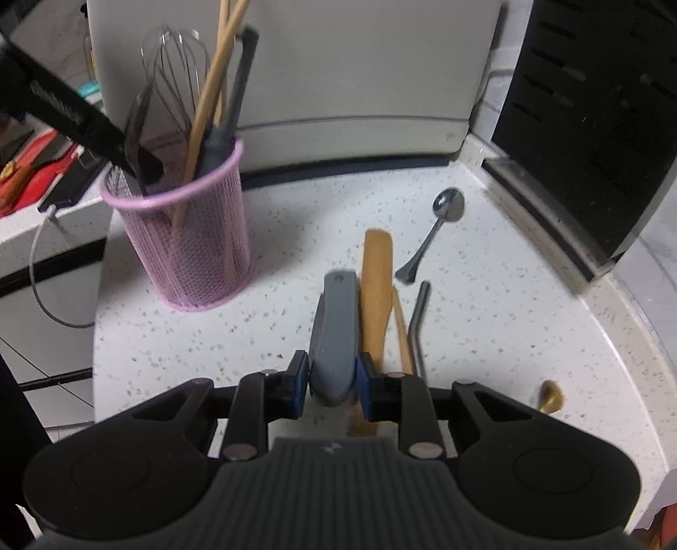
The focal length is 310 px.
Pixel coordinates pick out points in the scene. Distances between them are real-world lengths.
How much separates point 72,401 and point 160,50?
0.594m

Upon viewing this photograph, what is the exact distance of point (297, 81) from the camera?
20.8cm

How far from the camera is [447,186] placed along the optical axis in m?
0.296

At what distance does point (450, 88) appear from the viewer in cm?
24.5

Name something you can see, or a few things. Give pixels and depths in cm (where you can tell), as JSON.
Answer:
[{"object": "pink mesh holder", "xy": [190, 250]}, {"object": "wooden spatula", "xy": [376, 288], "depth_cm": 20.8}, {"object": "silver spoon", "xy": [444, 211], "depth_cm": 25.7}, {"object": "bent metal straw", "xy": [417, 321], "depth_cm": 19.3}, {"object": "gold spoon", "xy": [550, 400], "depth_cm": 15.8}, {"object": "grey handle", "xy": [334, 334], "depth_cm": 15.0}]

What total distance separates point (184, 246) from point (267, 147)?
0.448ft

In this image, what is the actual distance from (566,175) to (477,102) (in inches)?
6.40

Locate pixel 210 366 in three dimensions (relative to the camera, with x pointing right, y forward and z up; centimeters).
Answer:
(-6.9, 16.6, -4.3)

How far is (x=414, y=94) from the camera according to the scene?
0.244m

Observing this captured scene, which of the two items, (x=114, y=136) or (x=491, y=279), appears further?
(x=491, y=279)

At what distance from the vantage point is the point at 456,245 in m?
0.242

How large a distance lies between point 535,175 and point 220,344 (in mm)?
260

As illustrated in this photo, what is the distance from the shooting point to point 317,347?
5.72 inches

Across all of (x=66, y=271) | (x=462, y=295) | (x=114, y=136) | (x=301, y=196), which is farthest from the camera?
(x=66, y=271)

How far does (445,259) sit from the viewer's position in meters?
0.231

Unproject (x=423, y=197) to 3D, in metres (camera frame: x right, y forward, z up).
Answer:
(0.085, 0.279, 0.086)

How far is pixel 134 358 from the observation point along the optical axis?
0.162 meters

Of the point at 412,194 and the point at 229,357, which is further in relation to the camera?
the point at 412,194
